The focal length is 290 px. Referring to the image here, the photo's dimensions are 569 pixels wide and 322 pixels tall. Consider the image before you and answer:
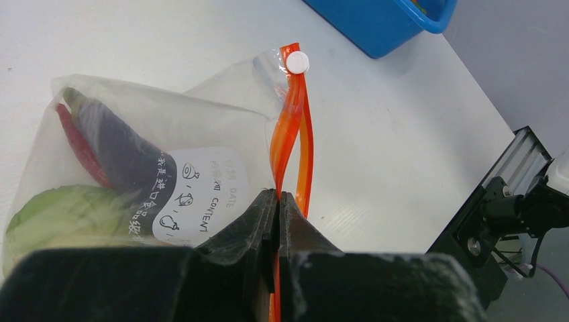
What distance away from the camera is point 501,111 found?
688 mm

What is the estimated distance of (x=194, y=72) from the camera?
38.0 centimetres

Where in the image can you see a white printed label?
(200, 194)

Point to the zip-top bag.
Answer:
(154,135)

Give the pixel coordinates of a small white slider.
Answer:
(297, 62)

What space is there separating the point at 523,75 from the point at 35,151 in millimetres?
857

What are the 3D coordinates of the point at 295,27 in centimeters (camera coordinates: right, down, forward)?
(1.2, -22.6, 47.7)

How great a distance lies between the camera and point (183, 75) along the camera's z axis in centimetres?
37.3

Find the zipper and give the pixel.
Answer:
(292, 141)

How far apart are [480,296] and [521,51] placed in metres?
0.511

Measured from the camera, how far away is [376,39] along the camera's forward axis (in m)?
0.480

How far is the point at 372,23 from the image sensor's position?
1.513 feet

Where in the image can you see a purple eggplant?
[117, 150]

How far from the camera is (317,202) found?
0.393 m

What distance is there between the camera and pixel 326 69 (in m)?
0.476

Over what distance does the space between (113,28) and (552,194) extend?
635 millimetres

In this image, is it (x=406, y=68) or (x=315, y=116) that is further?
(x=406, y=68)

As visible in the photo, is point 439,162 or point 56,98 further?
point 439,162

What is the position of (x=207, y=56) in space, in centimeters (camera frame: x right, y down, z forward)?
(-11.0, -14.7, 39.5)

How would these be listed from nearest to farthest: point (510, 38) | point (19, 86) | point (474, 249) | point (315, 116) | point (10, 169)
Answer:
1. point (10, 169)
2. point (19, 86)
3. point (315, 116)
4. point (474, 249)
5. point (510, 38)

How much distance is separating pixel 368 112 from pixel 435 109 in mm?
172

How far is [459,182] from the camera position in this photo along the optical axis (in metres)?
0.526

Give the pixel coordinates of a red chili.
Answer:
(80, 150)
